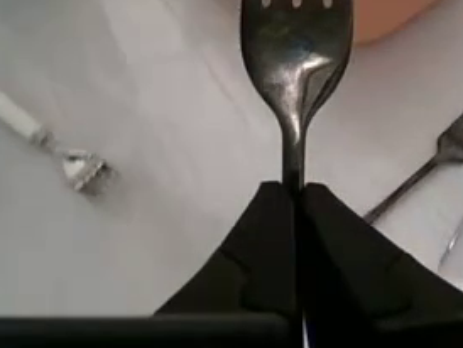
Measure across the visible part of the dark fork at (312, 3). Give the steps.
Real size ~ 2.3 cm
Edge pixels: (242, 2), (352, 5)
Apparent size = sqrt((352 - 242)**2 + (5 - 2)**2) = 110 px
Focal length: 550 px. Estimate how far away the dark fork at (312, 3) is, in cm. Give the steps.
Depth = focal length * real size / apparent size = 550 * 2.3 / 110 = 11.5 cm
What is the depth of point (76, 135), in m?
0.378
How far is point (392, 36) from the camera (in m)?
0.392
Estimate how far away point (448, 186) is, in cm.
31.3
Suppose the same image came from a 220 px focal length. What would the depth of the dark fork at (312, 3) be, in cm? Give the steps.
Depth = focal length * real size / apparent size = 220 * 2.3 / 110 = 4.6 cm
